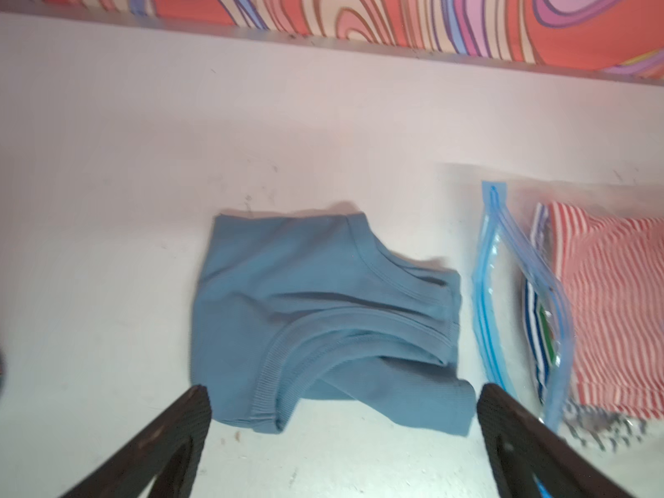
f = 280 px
| finger-to-fabric near (640, 268) gap | 41.8 cm. |
| L/R offset from the fingertips to the cloth near (322, 318) | Left by 1.7 cm. |
